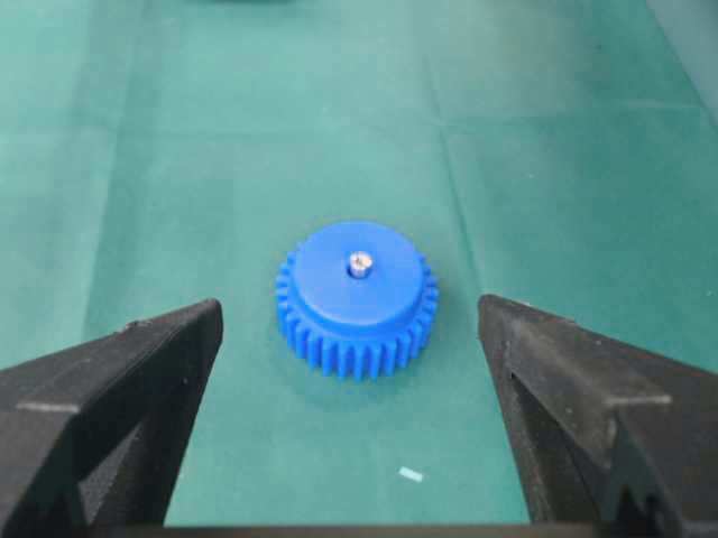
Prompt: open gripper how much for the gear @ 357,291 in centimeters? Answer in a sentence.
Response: The estimated width of the gear @ 357,291 is 8.9 centimeters.

